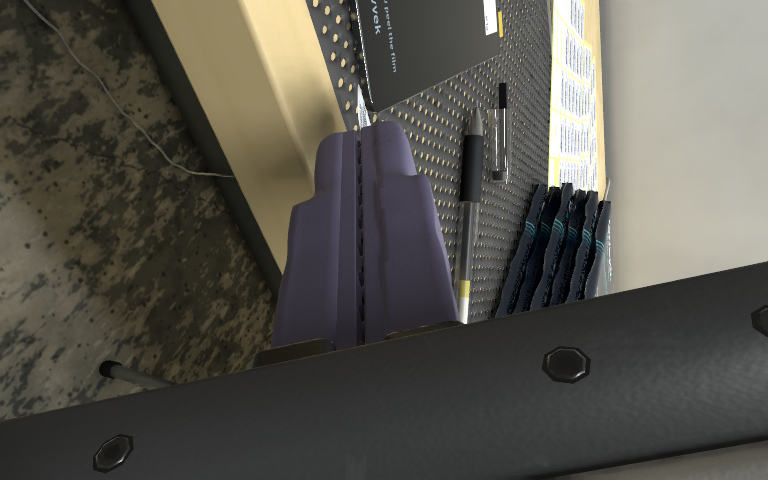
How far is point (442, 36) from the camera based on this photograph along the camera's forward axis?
0.802ft

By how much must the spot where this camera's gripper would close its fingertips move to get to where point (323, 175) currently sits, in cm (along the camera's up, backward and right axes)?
(-0.6, 2.1, -0.9)

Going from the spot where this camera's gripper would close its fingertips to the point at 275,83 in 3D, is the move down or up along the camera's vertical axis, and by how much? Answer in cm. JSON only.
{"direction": "up", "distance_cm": 2.1}

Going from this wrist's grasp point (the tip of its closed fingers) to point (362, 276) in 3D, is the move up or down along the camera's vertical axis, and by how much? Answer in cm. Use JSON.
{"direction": "down", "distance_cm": 2.7}

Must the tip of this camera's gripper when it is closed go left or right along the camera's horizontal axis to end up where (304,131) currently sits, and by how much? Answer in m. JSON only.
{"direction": "left", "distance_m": 0.019}

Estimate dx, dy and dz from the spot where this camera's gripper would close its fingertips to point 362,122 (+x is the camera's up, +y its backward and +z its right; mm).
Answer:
(11, -6, -2)

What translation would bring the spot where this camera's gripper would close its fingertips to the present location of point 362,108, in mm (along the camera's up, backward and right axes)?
(17, -14, -2)

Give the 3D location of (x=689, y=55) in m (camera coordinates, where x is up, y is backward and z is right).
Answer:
(0.222, -0.701, 0.368)

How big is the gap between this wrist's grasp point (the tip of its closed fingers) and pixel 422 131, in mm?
93

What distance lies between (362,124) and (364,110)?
16mm

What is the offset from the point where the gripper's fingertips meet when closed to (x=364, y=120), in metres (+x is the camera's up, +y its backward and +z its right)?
(0.013, -0.012, -0.001)

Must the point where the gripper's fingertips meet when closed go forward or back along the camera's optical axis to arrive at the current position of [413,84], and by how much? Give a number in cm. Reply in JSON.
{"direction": "forward", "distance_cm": 7.0}

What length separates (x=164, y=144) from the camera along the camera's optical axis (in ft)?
3.491

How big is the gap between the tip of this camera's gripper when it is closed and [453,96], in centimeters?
13.2

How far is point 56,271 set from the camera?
0.891m

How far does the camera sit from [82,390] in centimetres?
94.0

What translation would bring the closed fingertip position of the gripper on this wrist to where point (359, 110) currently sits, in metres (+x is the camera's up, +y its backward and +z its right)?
(0.014, -0.005, -0.003)

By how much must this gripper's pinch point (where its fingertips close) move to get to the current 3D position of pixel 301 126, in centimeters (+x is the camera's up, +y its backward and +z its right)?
(1.2, -1.5, -1.9)
